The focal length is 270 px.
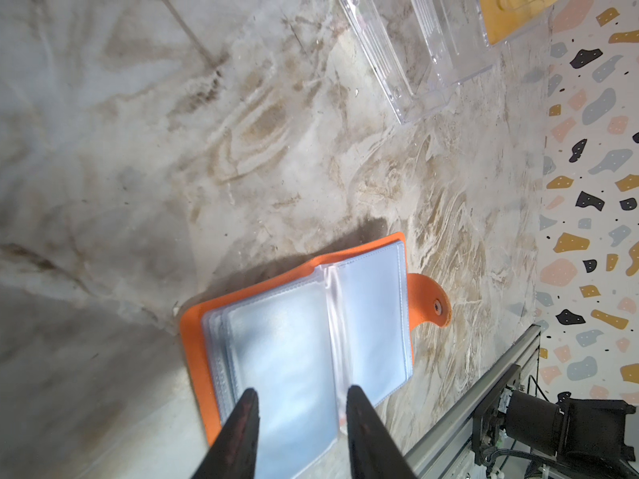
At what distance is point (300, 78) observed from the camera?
0.470 ft

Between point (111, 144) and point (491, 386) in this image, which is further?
point (491, 386)

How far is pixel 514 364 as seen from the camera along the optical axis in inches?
18.19

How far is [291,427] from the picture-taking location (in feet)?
0.393

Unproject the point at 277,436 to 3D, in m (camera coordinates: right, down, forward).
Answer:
(-0.019, 0.083, 0.116)

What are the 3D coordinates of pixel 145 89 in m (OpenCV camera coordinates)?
(-0.062, -0.050, 0.095)

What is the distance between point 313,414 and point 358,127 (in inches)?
6.14

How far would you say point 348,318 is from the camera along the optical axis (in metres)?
0.141

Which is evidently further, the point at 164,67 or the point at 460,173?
the point at 460,173

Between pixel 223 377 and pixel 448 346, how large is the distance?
260 mm

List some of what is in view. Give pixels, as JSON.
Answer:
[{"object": "clear rack", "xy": [414, 54]}]

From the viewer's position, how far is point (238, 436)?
6.8cm

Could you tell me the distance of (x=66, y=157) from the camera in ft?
0.262

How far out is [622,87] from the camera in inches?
22.26

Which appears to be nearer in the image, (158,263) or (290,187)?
(158,263)

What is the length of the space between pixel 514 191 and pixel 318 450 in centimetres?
46.4

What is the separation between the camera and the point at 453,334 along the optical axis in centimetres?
29.7

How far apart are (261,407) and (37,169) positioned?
0.111 m
